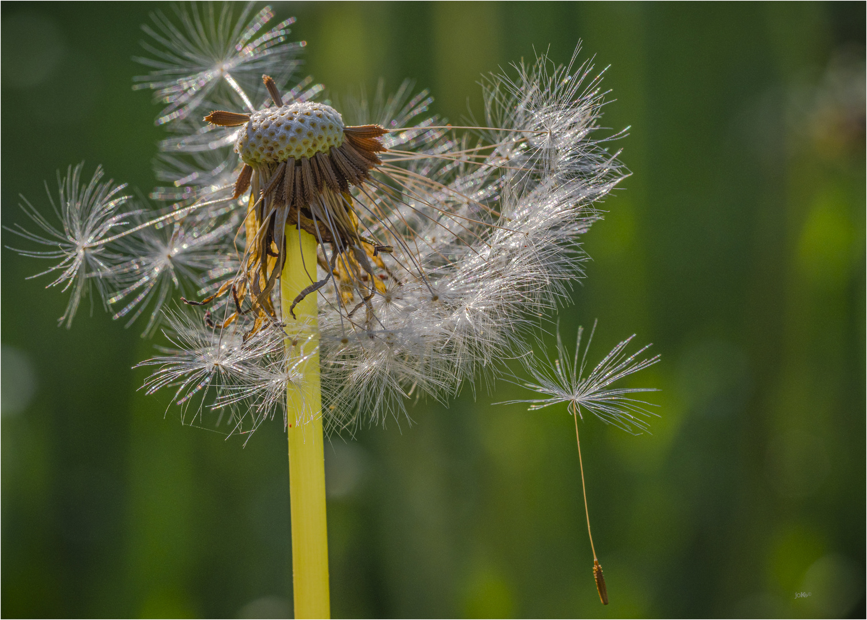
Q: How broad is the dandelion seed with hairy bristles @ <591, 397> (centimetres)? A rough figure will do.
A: 1 centimetre.
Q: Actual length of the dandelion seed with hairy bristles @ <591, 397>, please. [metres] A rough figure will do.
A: 0.02 metres.
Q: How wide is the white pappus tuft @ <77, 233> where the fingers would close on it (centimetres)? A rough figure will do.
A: 1 centimetre.
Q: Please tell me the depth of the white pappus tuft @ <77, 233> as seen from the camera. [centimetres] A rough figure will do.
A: 6 centimetres.
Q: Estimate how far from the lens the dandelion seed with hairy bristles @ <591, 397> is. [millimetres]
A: 55 millimetres.
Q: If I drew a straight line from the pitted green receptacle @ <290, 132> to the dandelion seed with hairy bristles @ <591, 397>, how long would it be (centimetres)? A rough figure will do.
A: 3 centimetres.
